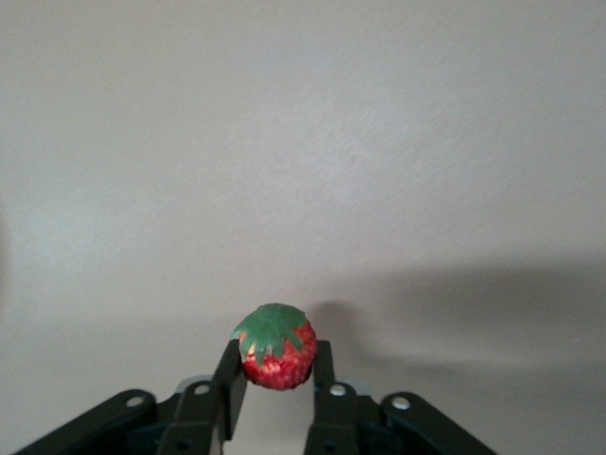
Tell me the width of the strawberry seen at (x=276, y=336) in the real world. 29 mm
